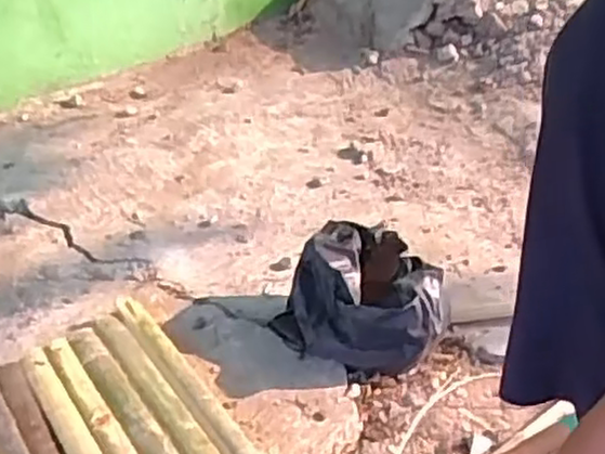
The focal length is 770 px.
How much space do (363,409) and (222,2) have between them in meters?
0.945

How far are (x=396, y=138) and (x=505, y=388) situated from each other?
2.401ft

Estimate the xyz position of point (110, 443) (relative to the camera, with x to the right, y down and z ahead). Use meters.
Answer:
(-0.192, 0.222, 0.777)

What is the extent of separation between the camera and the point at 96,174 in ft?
3.980

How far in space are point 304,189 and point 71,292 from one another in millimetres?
378

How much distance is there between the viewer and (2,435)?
810 millimetres

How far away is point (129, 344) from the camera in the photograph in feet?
2.952

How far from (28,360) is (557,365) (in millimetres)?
605

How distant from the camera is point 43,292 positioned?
3.368 ft

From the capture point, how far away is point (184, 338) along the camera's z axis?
36.63 inches

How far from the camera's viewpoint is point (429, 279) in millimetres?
863

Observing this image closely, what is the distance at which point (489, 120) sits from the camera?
1304 mm

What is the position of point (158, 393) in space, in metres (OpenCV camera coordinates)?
(-0.153, 0.182, 0.827)

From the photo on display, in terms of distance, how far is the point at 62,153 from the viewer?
1264 millimetres

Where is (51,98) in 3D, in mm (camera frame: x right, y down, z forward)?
(-428, -215, 1392)

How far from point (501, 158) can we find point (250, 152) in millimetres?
407

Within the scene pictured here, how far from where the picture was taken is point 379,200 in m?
1.165

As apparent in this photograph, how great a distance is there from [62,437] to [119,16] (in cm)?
85.9
